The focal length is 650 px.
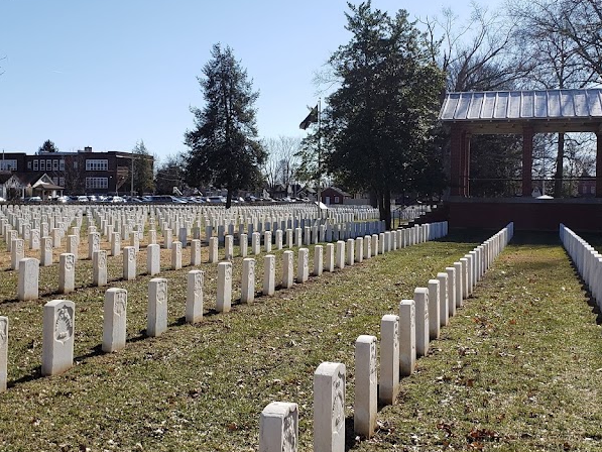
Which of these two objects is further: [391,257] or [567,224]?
[567,224]

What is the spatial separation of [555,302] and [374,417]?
716 cm

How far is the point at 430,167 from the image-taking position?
32.5m

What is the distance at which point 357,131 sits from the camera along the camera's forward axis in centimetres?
3077

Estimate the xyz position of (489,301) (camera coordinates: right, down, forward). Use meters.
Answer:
(3.33, 1.32, 11.62)

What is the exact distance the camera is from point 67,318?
689 centimetres

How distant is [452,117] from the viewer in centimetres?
3070

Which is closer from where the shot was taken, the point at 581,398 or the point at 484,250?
the point at 581,398

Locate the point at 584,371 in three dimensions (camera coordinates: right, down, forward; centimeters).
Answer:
(304, 156, 711)

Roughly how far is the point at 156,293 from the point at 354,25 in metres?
25.7

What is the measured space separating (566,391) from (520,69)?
42236mm

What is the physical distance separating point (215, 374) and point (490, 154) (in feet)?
120

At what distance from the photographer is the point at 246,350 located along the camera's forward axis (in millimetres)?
7920

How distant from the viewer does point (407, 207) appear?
163 feet

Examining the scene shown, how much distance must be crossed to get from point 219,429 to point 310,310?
5.18 meters

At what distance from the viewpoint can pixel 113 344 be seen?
7673 mm

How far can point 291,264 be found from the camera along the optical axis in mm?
12847

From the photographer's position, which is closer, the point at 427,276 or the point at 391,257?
the point at 427,276

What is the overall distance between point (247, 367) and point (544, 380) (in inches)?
122

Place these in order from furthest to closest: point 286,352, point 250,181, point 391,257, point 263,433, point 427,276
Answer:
point 250,181 > point 391,257 > point 427,276 > point 286,352 > point 263,433

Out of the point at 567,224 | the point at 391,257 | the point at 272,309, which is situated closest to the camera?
the point at 272,309

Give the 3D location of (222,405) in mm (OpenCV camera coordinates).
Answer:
(-713, 1617, 5952)

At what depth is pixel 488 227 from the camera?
30338mm
